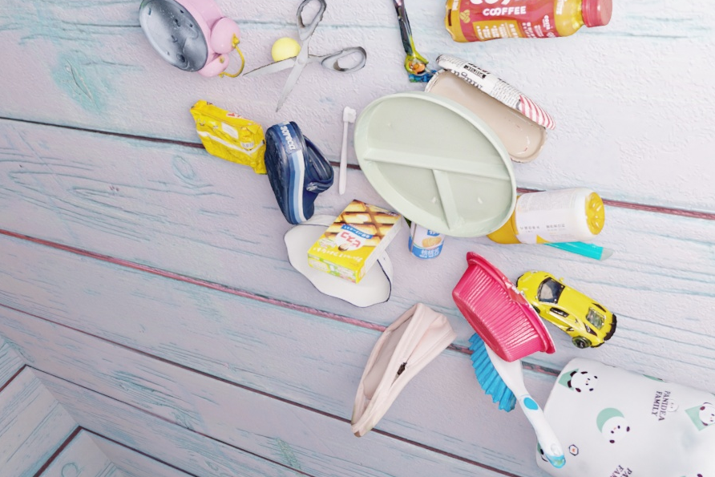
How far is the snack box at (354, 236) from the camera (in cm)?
112.1
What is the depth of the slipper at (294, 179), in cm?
111.0
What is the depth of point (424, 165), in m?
0.922
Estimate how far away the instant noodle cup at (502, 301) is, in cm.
107.5
